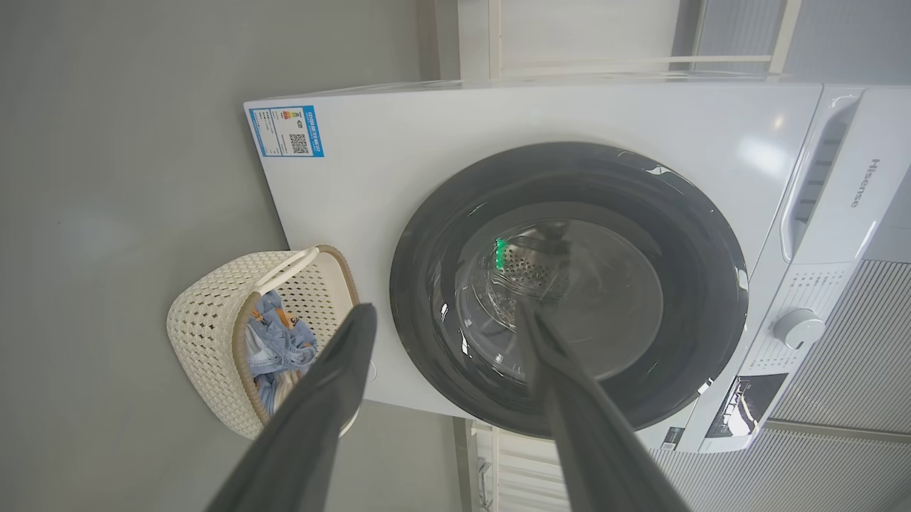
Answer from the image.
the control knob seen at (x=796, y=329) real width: 51 millimetres.
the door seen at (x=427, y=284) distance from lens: 506 millimetres.
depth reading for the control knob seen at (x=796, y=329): 433 millimetres.
